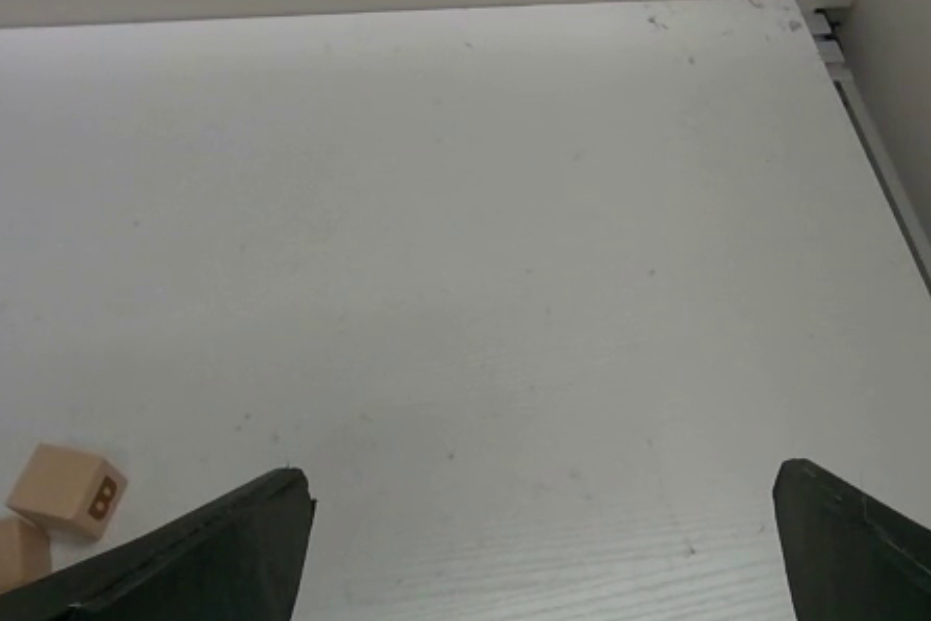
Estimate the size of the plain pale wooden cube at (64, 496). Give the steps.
Physical size ≈ 3.4 cm
Opposite edges: (49, 528), (87, 453)
Size in the image = √((87 − 49)² + (528 − 453)²) = 84 px
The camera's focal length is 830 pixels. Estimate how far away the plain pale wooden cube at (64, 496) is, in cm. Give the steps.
Depth = focal length × physical size ÷ size in the image = 830 × 3.4 ÷ 84 = 33.6 cm
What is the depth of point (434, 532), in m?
0.382
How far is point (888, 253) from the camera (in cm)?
48.7
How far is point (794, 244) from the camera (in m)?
0.483
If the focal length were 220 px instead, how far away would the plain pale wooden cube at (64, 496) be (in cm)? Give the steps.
Depth = focal length × physical size ÷ size in the image = 220 × 3.4 ÷ 84 = 8.9 cm
